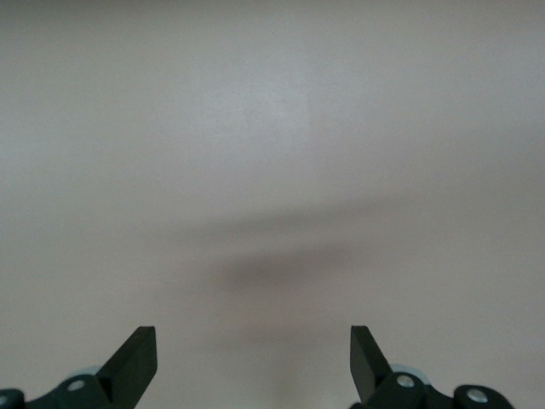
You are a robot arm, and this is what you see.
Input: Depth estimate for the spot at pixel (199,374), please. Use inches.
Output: It's about 24 in away.
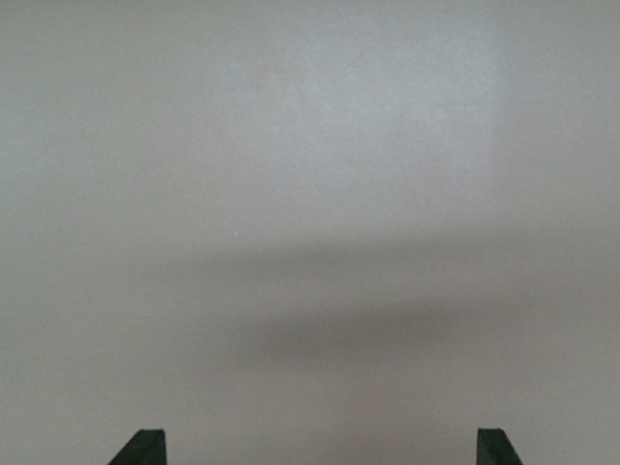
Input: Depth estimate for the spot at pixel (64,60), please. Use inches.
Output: It's about 22 in away.
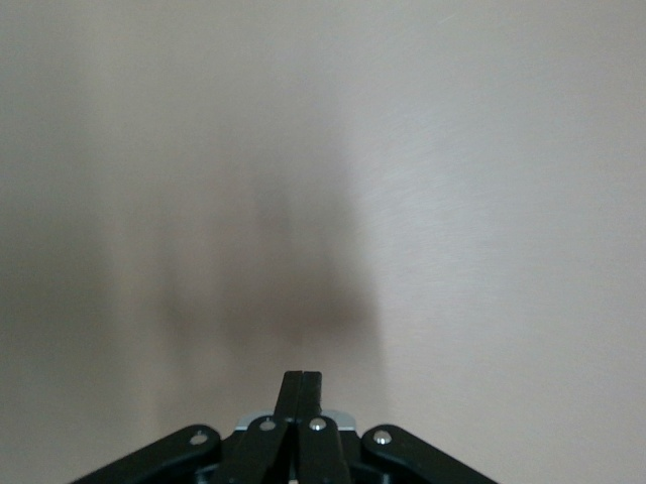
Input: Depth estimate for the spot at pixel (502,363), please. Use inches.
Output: It's about 8 in away.
